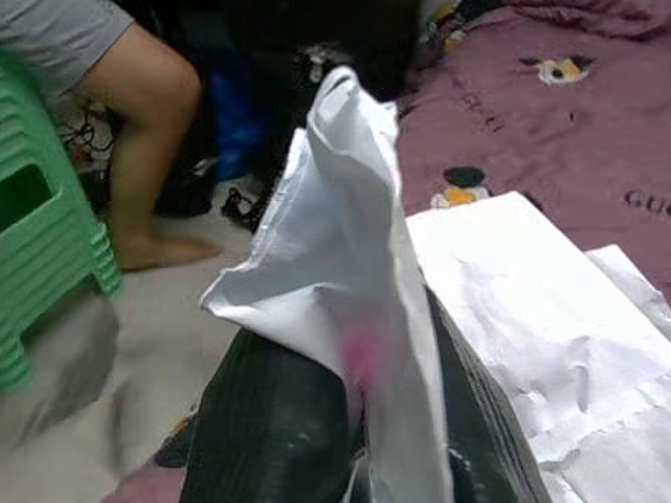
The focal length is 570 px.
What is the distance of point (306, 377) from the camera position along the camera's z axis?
0.062 meters

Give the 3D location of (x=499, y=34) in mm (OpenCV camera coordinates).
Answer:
(303, -403, 1071)

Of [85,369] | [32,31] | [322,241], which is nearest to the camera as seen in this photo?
[322,241]

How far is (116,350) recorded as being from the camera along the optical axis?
105.3 centimetres

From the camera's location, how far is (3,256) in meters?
0.841

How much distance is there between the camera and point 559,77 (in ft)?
3.069

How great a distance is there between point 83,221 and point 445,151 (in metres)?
0.626

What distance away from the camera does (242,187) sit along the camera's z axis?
129.4 centimetres

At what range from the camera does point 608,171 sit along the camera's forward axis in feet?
2.400

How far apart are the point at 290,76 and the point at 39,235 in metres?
0.535

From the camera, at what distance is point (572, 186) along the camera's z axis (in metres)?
0.706

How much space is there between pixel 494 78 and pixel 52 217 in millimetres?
750

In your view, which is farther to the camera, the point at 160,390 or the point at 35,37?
the point at 160,390

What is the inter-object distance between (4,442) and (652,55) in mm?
1268

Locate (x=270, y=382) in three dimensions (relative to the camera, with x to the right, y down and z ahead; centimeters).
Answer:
(-0.7, 1.4, 6.1)

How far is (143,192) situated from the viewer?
3.231 feet

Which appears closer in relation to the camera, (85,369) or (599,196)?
(599,196)

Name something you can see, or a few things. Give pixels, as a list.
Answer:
- crumpled white paper [364, 274]
